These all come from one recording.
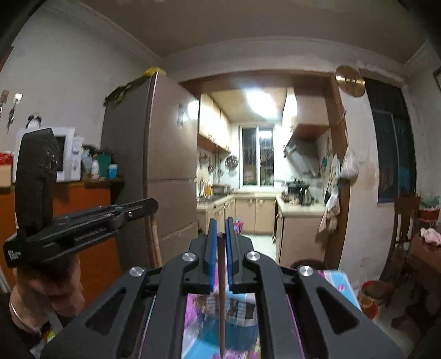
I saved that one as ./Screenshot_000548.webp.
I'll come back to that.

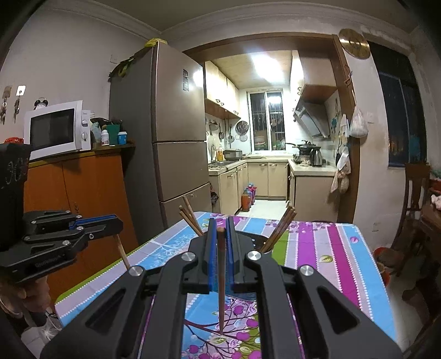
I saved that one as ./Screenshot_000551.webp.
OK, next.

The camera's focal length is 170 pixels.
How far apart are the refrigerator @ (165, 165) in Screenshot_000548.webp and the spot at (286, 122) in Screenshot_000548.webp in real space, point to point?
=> Roughly 83.1 in
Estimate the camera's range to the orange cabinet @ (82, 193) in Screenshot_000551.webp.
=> Roughly 26.4 in
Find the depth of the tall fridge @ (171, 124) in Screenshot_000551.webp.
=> Roughly 38.4 in
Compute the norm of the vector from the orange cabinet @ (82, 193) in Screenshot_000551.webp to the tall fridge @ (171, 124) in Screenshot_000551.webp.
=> Roughly 26.3 in
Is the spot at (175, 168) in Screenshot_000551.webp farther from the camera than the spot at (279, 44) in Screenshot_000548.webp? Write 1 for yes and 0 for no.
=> 0
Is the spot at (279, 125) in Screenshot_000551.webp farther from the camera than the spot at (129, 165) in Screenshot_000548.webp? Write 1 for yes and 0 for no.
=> 1
